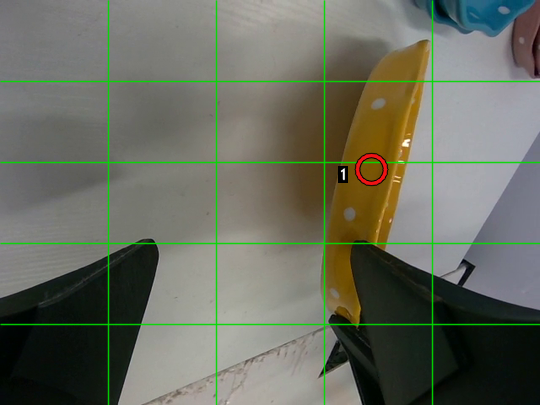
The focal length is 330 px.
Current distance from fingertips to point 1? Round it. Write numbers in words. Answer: Seven centimetres
